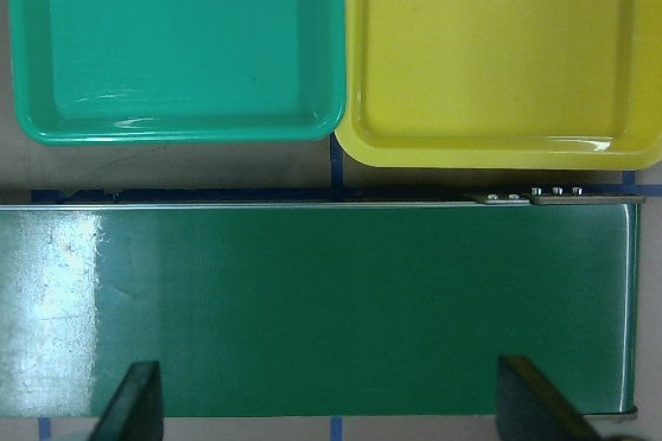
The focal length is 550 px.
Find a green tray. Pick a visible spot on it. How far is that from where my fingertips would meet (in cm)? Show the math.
Where the fingertips would meet: pixel (325, 370), depth ≈ 16.0 cm
Green tray: pixel (178, 14), depth ≈ 42.9 cm
Forward = object depth − fingertip depth = 42.9 − 16.0 = 26.9 cm
Right of the fingertips ≈ -9.4 cm
Down from the fingertips ≈ -18.0 cm
Distance = √(forward² + right² + down²) = √(26.9² + (-9.4)² + (-18.0)²) = 33.7 cm
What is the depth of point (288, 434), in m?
0.460
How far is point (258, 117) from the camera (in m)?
0.428
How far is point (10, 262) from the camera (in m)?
0.380
